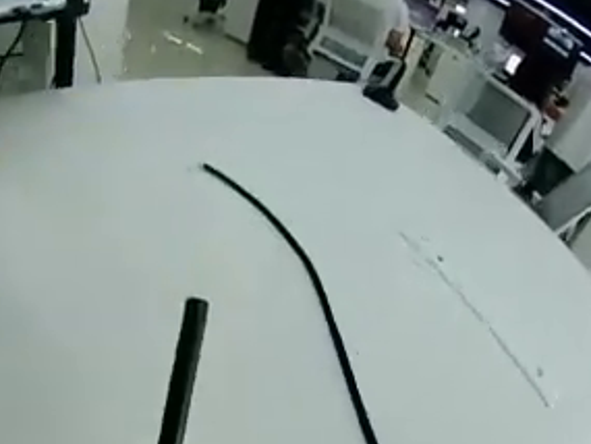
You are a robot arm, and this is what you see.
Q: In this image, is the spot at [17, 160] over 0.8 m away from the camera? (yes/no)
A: No
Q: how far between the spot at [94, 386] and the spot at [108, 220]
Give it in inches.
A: 7.1
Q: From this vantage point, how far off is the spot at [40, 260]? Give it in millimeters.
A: 318
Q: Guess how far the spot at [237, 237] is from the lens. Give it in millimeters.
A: 434
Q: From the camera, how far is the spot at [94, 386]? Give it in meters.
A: 0.252
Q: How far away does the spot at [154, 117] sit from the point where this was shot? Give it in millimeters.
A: 589
